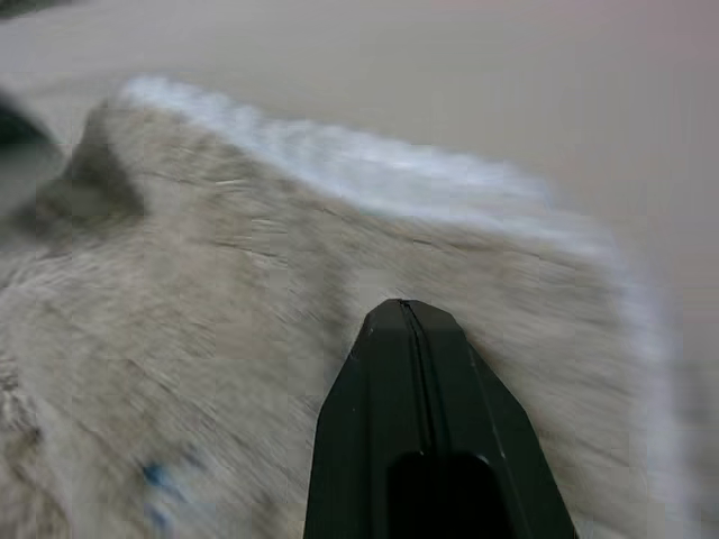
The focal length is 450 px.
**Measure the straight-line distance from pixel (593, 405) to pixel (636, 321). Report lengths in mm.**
19

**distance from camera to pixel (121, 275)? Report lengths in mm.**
107

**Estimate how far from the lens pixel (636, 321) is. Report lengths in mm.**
84

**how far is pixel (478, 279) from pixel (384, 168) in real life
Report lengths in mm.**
39

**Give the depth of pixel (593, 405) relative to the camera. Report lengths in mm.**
78

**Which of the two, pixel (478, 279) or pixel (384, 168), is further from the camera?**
pixel (384, 168)

